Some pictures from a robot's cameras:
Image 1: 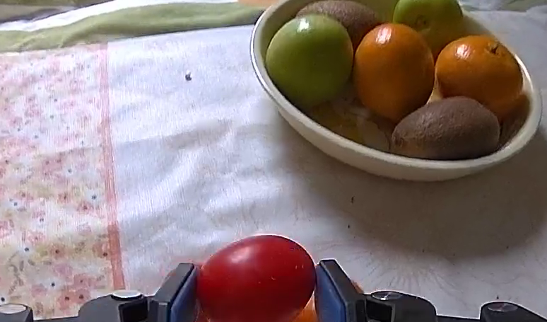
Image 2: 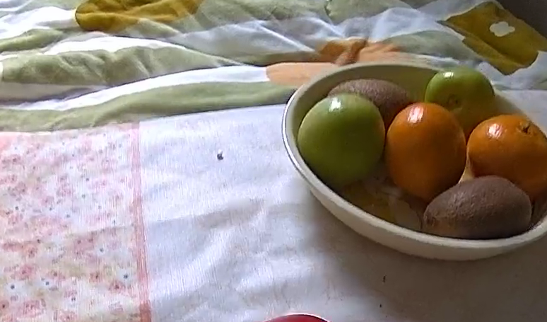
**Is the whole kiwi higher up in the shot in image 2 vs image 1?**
no

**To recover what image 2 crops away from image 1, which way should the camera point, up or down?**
down

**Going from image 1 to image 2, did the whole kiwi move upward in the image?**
no

